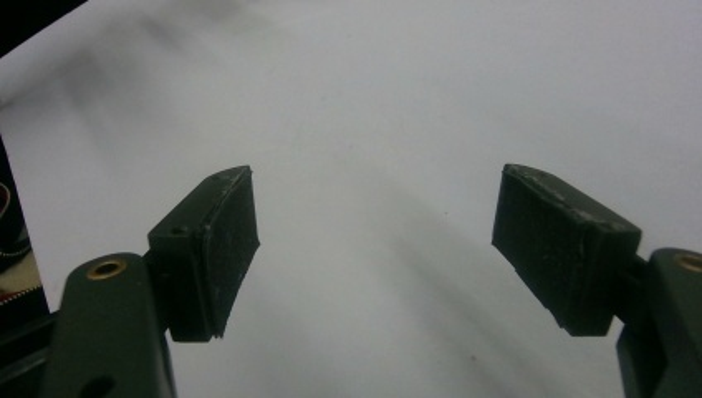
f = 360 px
Input: How far back from the lens is the surface at (78, 239)?
Output: 230 mm.
Input: Which lies at a shorter distance from the camera: the surface at (535, 53) or the surface at (583, 347)?
Output: The surface at (583, 347).
Input: Looking at this photo, what's the depth of the surface at (479, 53)?
Output: 218 mm.
Input: Camera-to-surface at (174, 116) range?
Output: 271 mm.
Input: How much is the distance from the surface at (487, 287) to the surface at (479, 53)?
Output: 145 mm.
Input: Depth estimate for the surface at (168, 302), please.
Output: 73 mm.
Input: Estimate depth: the surface at (487, 287).
Output: 147 mm.
